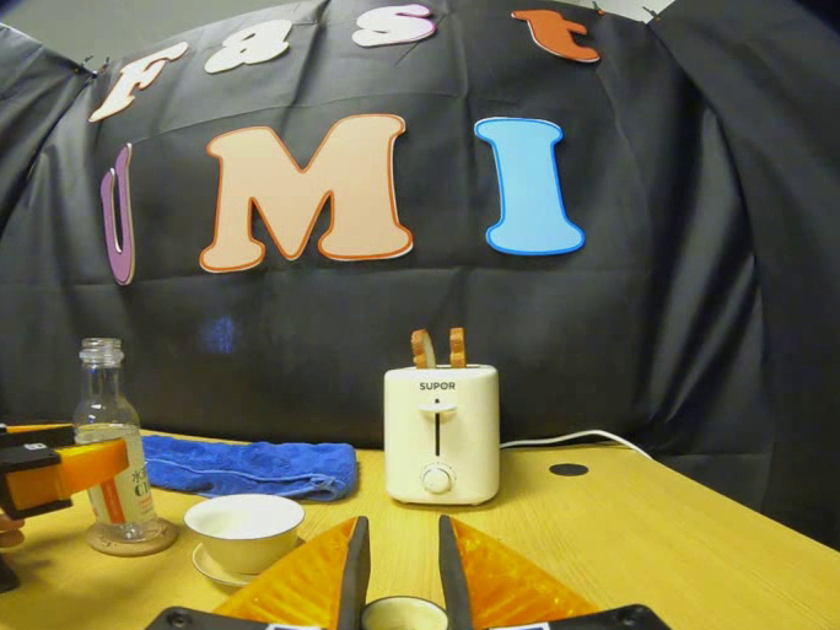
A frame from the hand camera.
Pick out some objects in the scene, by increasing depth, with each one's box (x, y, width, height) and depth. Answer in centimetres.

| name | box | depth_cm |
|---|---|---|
| clear glass bottle | [72, 338, 104, 217] | 24.4 |
| white bowl | [184, 494, 121, 81] | 25.4 |
| white toaster | [383, 365, 117, 140] | 39.8 |
| blue towel | [142, 435, 215, 66] | 44.9 |
| purple letter U | [101, 142, 34, 144] | 59.0 |
| blue letter I | [474, 118, 111, 137] | 59.4 |
| orange letter M | [199, 114, 214, 159] | 60.8 |

